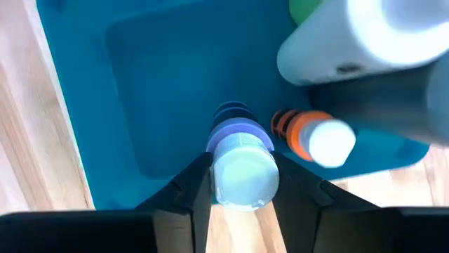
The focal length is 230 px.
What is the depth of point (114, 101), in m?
0.22
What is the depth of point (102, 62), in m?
0.22
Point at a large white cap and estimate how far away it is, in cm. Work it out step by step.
Position in the image: (245, 172)
Endpoints: (239, 132), (251, 210)
Span in the image = √((251 - 239)² + (210 - 132)²) = 79 px
True span ≈ 3.3 cm
Distance = focal length × true span / span in the image = 230 × 3.3 / 79 = 9.6 cm
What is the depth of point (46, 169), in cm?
24.1
